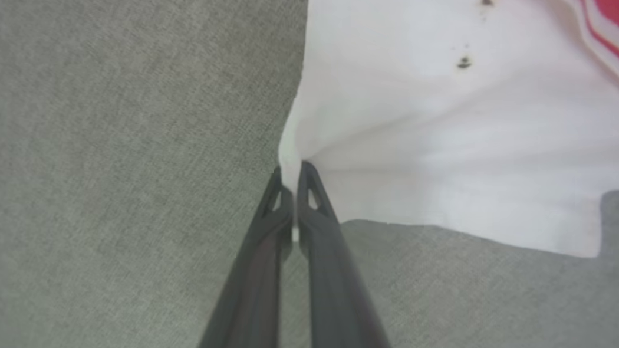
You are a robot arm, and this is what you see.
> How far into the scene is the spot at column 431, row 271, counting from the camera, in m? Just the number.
0.129
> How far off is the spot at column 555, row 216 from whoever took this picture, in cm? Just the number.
12.1
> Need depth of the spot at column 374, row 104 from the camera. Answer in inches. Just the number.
4.2
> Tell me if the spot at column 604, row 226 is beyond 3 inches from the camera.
Yes.
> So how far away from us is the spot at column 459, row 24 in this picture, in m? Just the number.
0.099
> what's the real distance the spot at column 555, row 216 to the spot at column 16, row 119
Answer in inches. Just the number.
9.7
